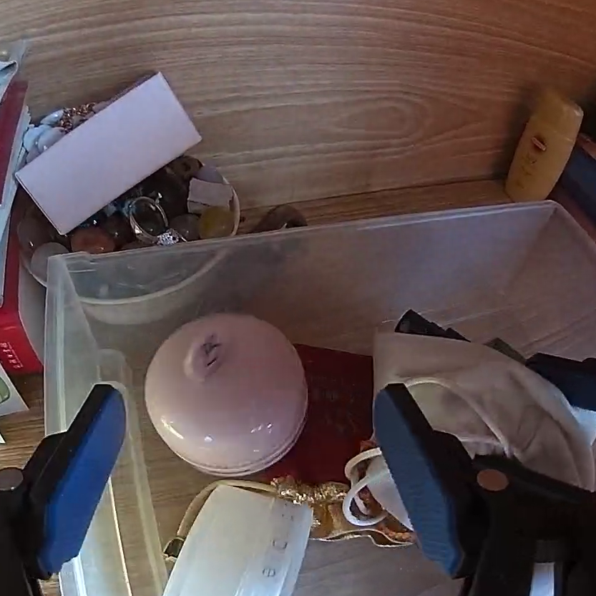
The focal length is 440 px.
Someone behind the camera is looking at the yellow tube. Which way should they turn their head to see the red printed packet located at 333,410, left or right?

Left.

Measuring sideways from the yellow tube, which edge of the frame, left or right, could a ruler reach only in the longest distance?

Left.

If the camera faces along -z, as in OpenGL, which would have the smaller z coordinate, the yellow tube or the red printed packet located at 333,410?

The yellow tube.

